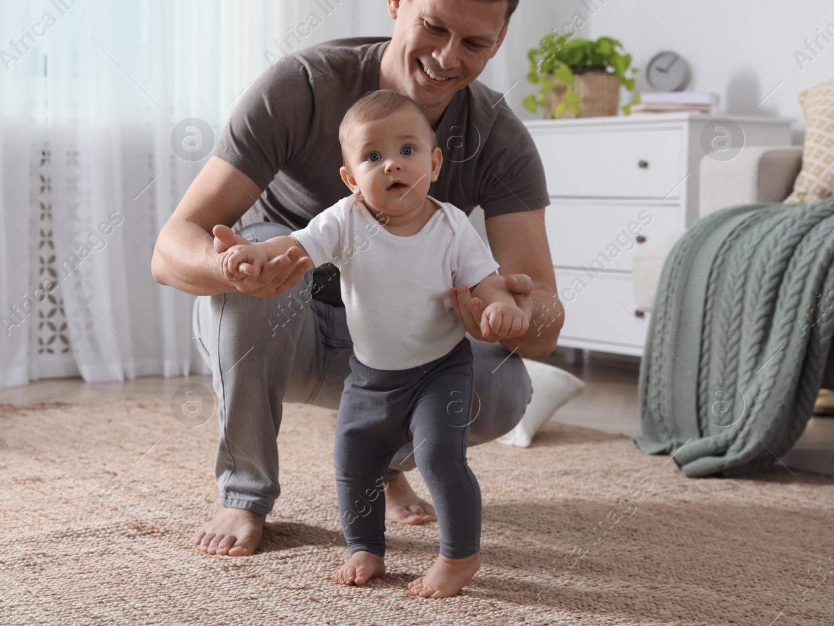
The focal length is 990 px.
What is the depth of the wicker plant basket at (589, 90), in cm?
312.9
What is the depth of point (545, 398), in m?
2.172
